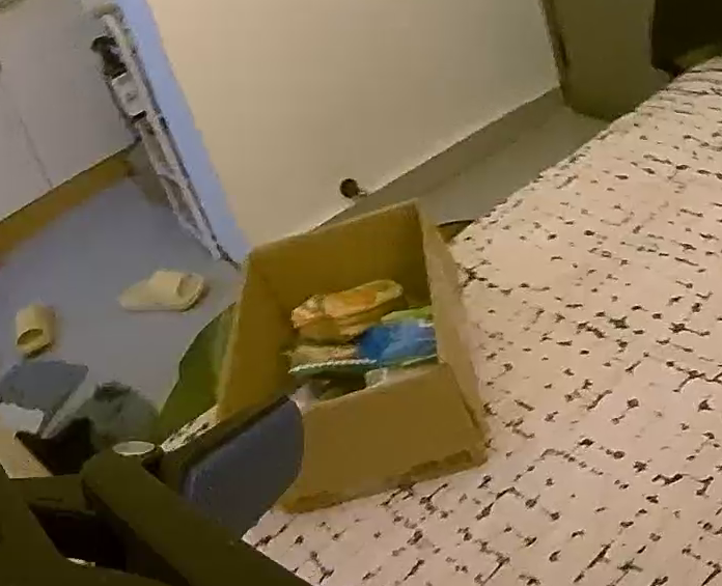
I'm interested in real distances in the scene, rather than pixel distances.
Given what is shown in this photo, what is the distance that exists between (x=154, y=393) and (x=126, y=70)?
0.74 m

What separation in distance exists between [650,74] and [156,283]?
124.5 cm

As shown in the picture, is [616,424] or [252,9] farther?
[252,9]

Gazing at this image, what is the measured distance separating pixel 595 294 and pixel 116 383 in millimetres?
1247

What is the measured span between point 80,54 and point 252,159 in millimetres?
1248

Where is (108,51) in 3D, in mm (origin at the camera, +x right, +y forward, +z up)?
(-620, 1710, 543)

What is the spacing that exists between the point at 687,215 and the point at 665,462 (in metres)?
0.27

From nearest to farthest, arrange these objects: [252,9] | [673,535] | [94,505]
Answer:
[94,505], [673,535], [252,9]

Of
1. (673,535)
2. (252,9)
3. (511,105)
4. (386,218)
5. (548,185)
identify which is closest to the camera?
(673,535)

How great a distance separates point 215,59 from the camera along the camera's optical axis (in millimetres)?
1490

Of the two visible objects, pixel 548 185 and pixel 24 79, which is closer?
pixel 548 185

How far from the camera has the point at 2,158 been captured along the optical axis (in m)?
2.46

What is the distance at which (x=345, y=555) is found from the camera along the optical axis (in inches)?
19.13

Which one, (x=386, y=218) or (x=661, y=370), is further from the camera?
(x=386, y=218)

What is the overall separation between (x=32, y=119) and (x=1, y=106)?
0.12 metres

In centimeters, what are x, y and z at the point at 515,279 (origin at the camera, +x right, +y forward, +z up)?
(13.1, 65.1, 1.1)

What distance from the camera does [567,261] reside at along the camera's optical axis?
2.105 feet

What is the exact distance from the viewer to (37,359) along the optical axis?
1.81 meters

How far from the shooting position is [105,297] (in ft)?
6.38

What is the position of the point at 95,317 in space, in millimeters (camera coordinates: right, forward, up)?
(-675, 1882, -73)

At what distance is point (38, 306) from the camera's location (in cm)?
193.9

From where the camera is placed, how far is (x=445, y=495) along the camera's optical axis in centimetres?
49.9

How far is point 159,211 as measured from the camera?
7.454ft
